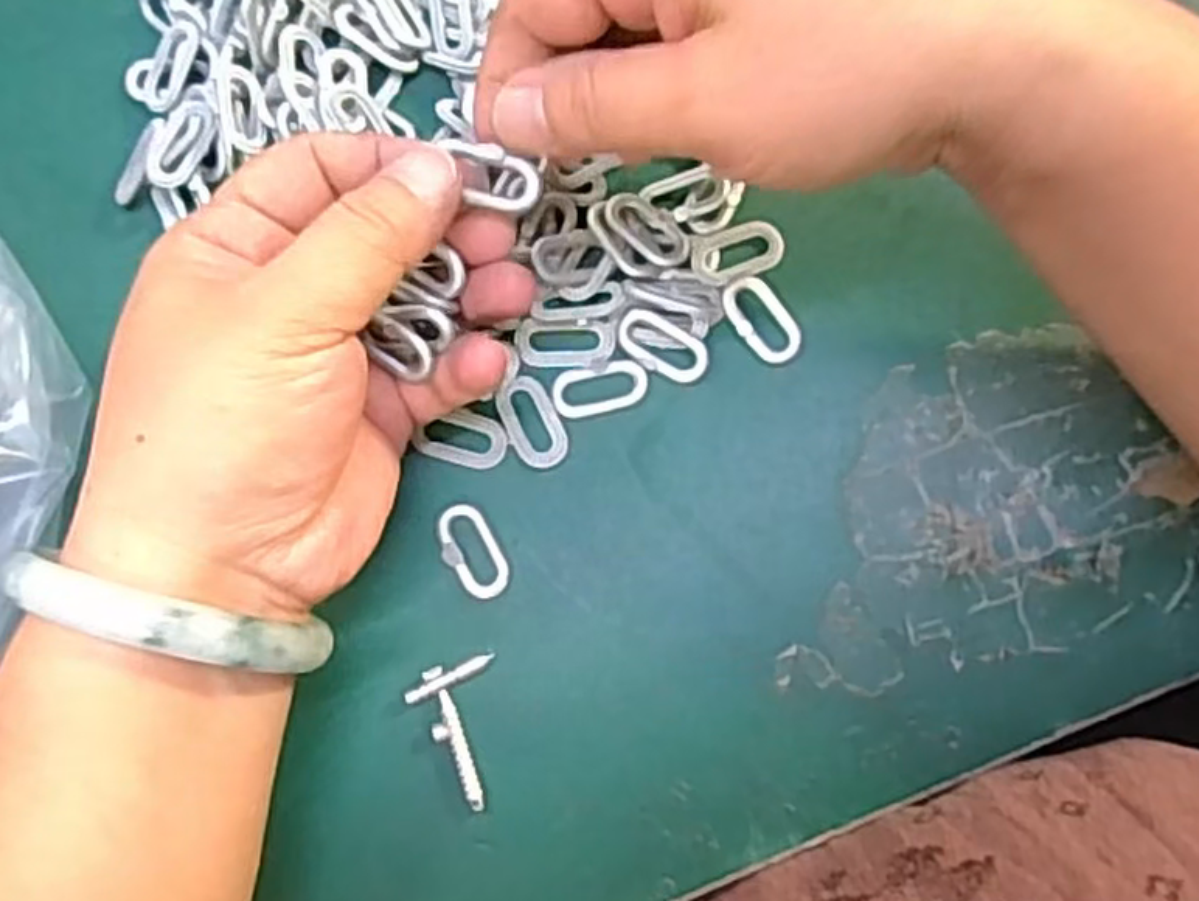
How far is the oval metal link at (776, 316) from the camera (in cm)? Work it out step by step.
Edge pixels: (731, 282), (791, 360)
Actual size ≈ 2.7 cm
Size in the image = √((791 - 731)² + (360 - 282)²) = 98 px
Focal length ≈ 1040 px
Depth = focal length × actual size / size in the image = 1040 × 2.7 / 98 = 28.7 cm
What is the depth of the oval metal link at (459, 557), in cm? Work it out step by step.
Edge pixels: (447, 507), (497, 596)
Actual size ≈ 2.7 cm
Size in the image = √((497 - 447)² + (596 - 507)²) = 102 px
Depth = focal length × actual size / size in the image = 1040 × 2.7 / 102 = 27.5 cm
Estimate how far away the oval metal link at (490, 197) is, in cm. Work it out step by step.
Edge pixels: (435, 146), (537, 169)
Actual size ≈ 2.4 cm
Size in the image = √((537 - 435)² + (169 - 146)²) = 105 px
Depth = focal length × actual size / size in the image = 1040 × 2.4 / 105 = 23.8 cm
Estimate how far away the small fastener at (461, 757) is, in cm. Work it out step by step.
Edge pixels: (439, 691), (479, 813)
Actual size ≈ 3.3 cm
Size in the image = √((479 - 439)² + (813 - 691)²) = 128 px
Depth = focal length × actual size / size in the image = 1040 × 3.3 / 128 = 26.8 cm
